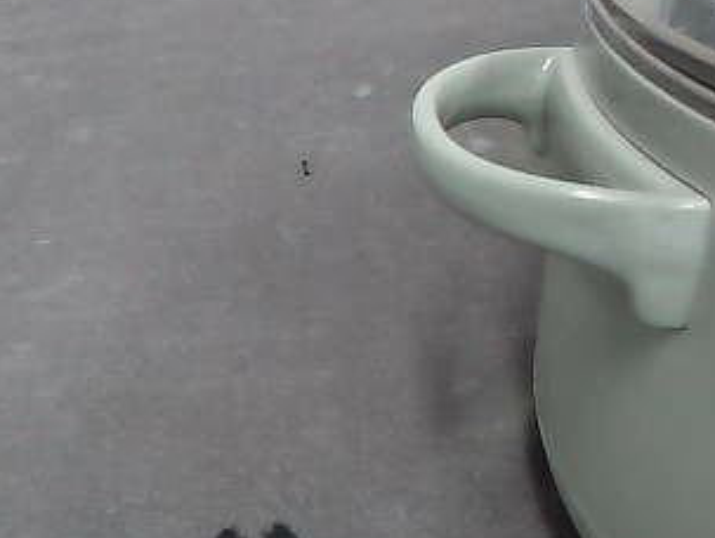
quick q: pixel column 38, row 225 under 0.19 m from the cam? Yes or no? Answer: no
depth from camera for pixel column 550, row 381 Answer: roughly 25.6 cm
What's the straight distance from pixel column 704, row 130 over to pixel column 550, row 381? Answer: roughly 9.4 cm
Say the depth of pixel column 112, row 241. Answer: roughly 43.5 cm
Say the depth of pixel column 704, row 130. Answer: roughly 17.6 cm
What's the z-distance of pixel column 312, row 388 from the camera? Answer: roughly 34.5 cm
